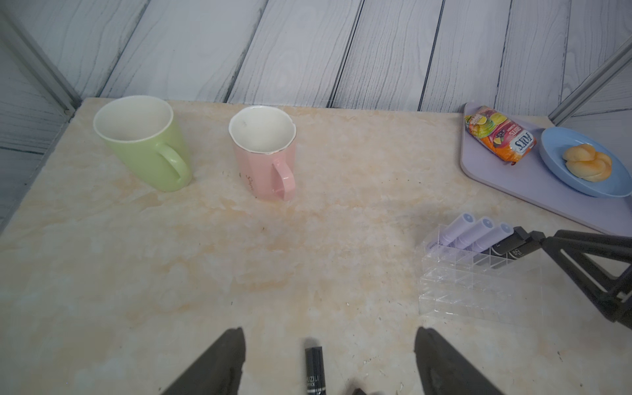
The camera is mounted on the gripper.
* **jaw tip to the organizer at pixel (470, 284) distance:** 31.9 cm
